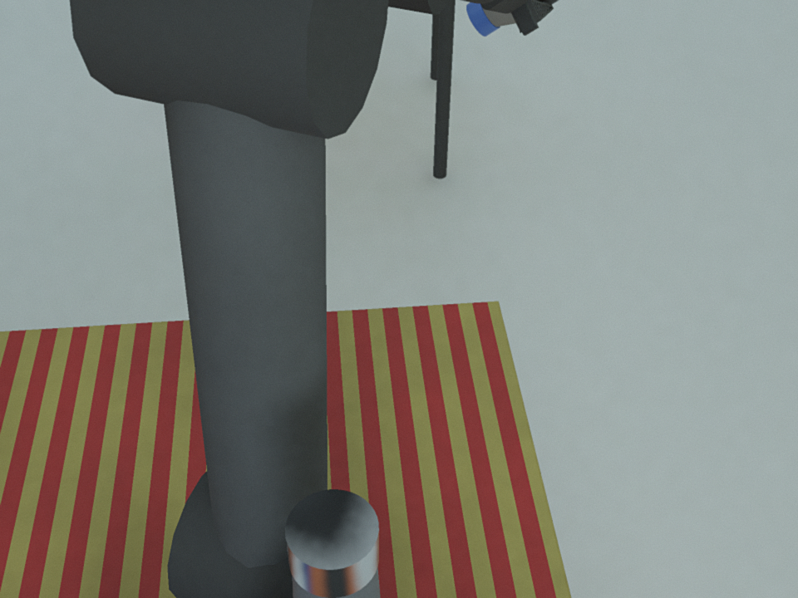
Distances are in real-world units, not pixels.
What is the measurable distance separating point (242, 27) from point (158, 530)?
46.9 cm

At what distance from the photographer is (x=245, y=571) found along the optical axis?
0.440m

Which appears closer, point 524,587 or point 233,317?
point 233,317

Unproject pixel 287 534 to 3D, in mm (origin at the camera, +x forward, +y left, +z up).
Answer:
(311, 36, -75)

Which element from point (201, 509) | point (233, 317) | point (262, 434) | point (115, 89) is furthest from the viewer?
point (201, 509)

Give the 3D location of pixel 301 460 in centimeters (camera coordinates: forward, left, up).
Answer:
(40.4, 4.0, -6.7)

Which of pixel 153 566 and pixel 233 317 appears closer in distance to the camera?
pixel 233 317

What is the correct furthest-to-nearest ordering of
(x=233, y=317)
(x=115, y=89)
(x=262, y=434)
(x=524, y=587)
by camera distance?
(x=524, y=587) > (x=262, y=434) > (x=233, y=317) > (x=115, y=89)

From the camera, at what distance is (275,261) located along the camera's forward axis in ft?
1.105

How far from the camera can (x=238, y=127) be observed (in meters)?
0.302

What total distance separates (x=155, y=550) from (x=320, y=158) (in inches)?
16.02

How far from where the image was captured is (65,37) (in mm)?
2398

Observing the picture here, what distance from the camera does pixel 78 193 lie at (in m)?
1.947

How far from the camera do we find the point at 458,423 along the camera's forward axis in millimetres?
729

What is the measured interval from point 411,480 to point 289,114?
447 mm

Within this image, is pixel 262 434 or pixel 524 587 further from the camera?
pixel 524 587

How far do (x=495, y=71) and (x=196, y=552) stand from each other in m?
1.988

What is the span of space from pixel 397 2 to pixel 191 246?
10.68 inches

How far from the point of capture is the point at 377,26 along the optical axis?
32.0 cm

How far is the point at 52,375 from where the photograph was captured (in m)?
0.761

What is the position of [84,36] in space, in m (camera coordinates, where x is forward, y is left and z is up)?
(0.289, 0.093, 0.078)

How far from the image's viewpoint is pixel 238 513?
0.419 m

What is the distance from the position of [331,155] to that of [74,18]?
1.775m
